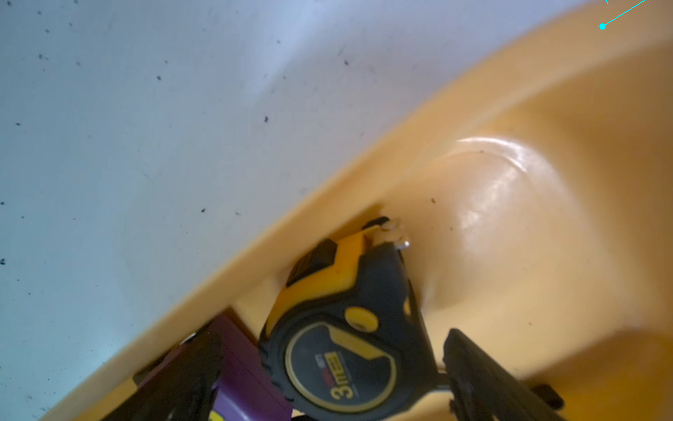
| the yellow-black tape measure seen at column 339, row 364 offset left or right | 2 mm to the right |
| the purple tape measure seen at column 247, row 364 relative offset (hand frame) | 42 mm to the left, 30 mm down, 10 mm forward |
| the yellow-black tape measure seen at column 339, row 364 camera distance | 81 mm |
